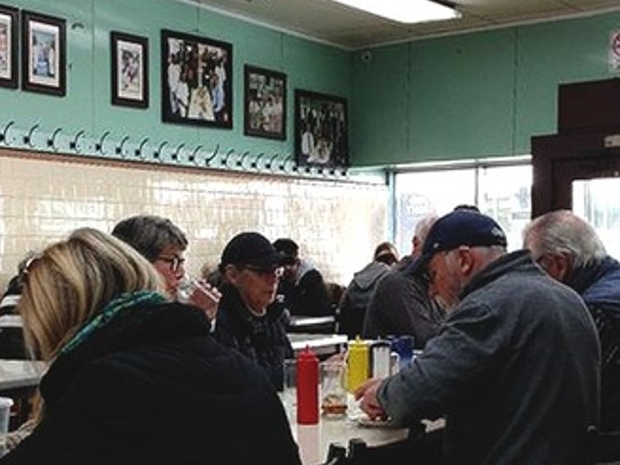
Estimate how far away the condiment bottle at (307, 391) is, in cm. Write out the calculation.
Edges: (307, 348), (307, 426)
Real size ≈ 22.9 cm
Size in pixels = 426 - 348 = 78 px
Focal length ≈ 1210 px
Depth = focal length * real size / size in pixels = 1210 * 22.9 / 78 = 355.2 cm
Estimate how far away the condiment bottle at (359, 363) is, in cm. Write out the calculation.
Edges: (357, 339), (357, 392)
Real size ≈ 18.2 cm
Size in pixels = 392 - 339 = 53 px
Depth = focal length * real size / size in pixels = 1210 * 18.2 / 53 = 415.5 cm
